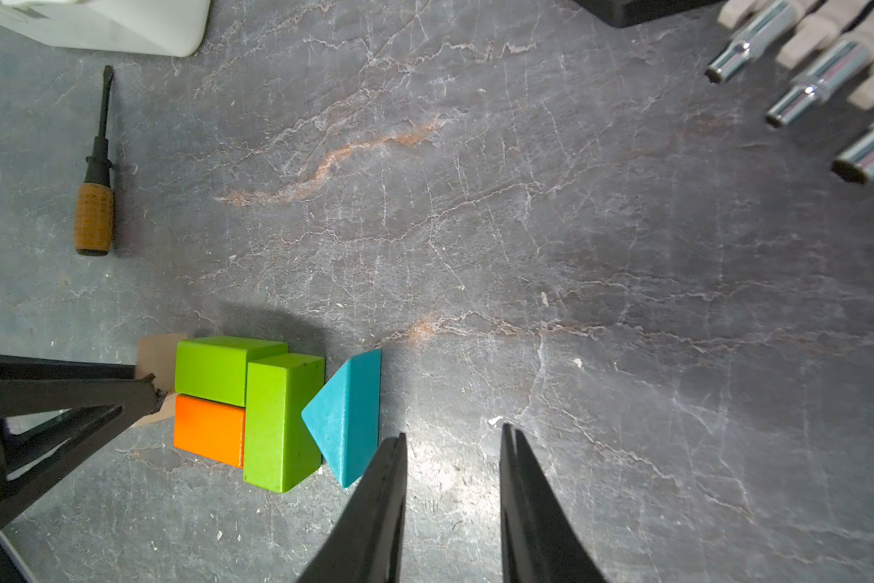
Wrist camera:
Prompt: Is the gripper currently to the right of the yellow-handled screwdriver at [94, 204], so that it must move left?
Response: yep

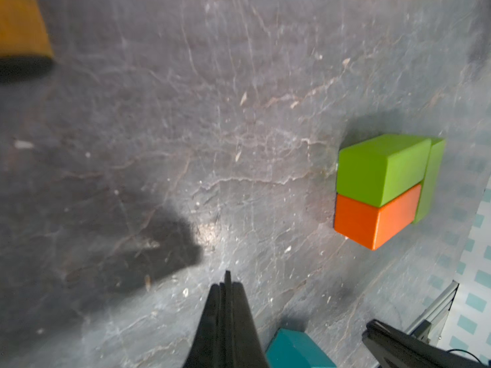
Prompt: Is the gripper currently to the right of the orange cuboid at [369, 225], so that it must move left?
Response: nope

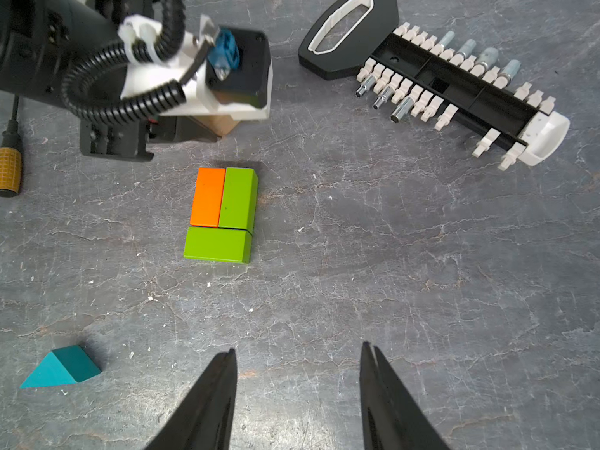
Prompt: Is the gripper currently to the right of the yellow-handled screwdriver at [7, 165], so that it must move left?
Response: yep

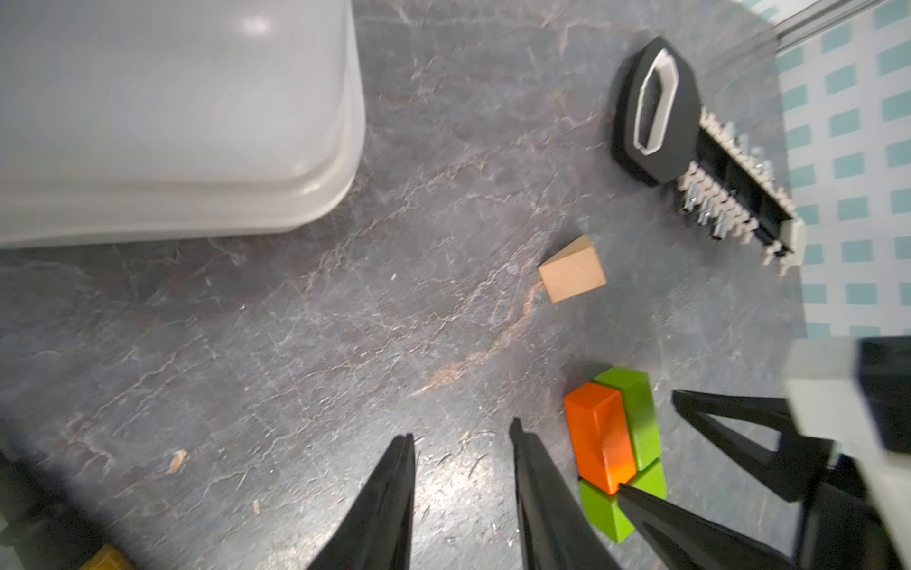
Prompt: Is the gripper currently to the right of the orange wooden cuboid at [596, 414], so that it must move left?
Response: nope

